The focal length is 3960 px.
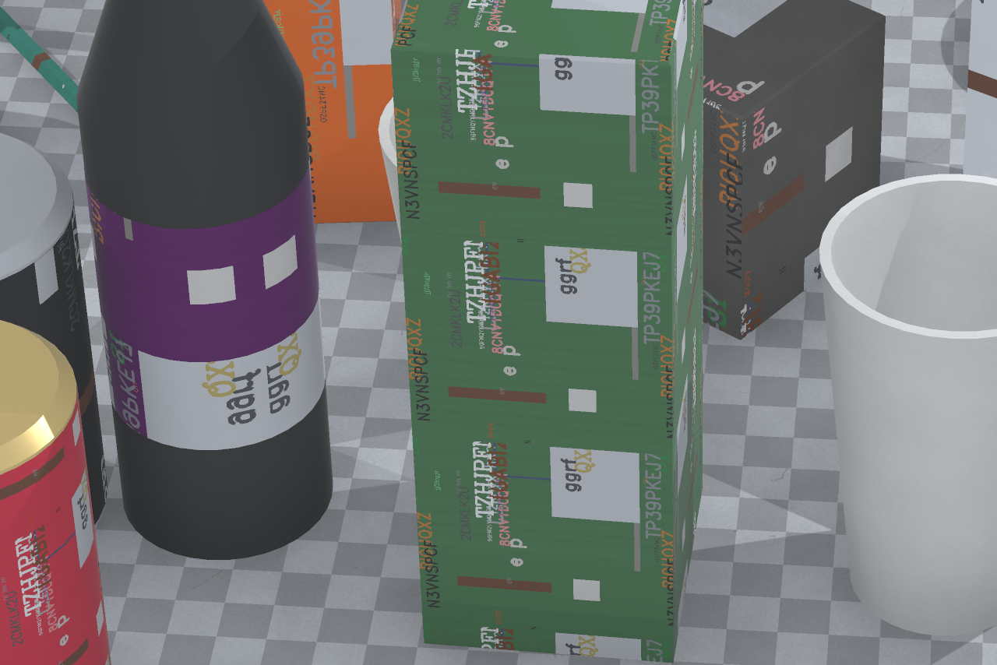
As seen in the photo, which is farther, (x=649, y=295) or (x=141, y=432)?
(x=141, y=432)

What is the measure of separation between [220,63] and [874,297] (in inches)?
7.37

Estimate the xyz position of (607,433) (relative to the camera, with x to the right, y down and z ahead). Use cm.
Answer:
(2.8, 2.6, 101.9)

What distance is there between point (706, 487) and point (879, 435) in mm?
103

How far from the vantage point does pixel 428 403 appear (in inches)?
40.22

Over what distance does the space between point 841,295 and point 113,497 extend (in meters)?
0.236

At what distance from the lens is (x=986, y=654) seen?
1065mm

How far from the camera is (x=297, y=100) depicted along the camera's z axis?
103.6 cm

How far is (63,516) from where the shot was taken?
97.8 cm

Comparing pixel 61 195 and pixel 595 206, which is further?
pixel 61 195

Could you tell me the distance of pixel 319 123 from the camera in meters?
1.204

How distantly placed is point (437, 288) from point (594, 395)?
5.0 centimetres

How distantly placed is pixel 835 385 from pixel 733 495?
8.9cm

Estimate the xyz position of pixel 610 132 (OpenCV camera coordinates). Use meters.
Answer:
(0.027, -0.048, 0.960)

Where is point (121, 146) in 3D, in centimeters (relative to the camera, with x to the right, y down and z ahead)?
(-9.8, -4.8, 102.4)

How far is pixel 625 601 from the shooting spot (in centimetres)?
105.4

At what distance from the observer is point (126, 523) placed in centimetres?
111.8

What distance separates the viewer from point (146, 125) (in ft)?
3.342

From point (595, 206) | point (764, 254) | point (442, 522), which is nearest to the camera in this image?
point (595, 206)

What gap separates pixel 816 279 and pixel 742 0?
0.291 feet

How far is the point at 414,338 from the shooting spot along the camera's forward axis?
1.009 metres

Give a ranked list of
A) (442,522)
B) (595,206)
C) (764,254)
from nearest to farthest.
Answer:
(595,206), (442,522), (764,254)
